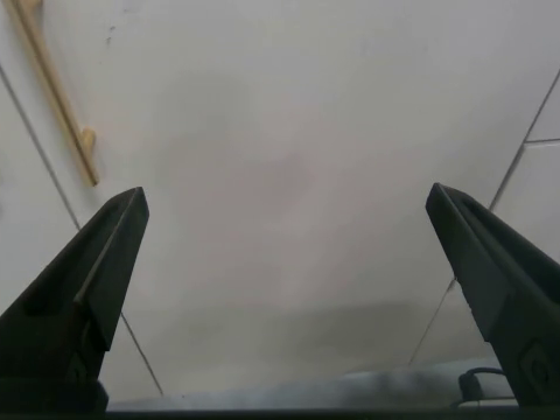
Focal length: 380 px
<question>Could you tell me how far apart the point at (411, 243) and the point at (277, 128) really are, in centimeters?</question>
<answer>21.0 centimeters</answer>
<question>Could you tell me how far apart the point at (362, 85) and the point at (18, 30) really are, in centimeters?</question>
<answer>21.3 centimeters</answer>
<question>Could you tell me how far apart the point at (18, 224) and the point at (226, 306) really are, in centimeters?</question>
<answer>22.7 centimeters</answer>
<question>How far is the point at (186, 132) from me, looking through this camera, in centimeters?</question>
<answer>26.6 centimeters</answer>
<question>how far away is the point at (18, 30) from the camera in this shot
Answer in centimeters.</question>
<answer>19.9 centimeters</answer>
